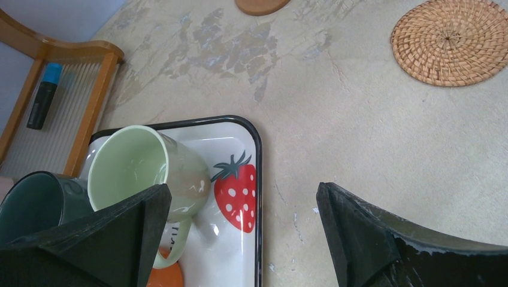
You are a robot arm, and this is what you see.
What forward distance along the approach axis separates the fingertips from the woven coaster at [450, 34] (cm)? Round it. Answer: Roughly 18 centimeters ahead of the tips.
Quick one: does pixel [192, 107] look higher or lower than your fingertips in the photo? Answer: Pixel [192, 107] is higher in the photo.
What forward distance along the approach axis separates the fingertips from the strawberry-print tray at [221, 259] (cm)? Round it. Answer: Roughly 1 centimeter ahead of the tips.
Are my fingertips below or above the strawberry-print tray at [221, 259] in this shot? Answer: The fingertips appear above the strawberry-print tray at [221, 259] in the shot.
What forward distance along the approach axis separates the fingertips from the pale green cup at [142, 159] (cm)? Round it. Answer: Roughly 9 centimeters ahead of the tips.
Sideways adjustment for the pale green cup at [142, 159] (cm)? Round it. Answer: Should be 12 centimeters to the left.
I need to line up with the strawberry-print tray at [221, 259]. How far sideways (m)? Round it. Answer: 0.03 meters to the left to line up with the strawberry-print tray at [221, 259].
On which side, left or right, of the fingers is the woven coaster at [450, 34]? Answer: The woven coaster at [450, 34]? right.
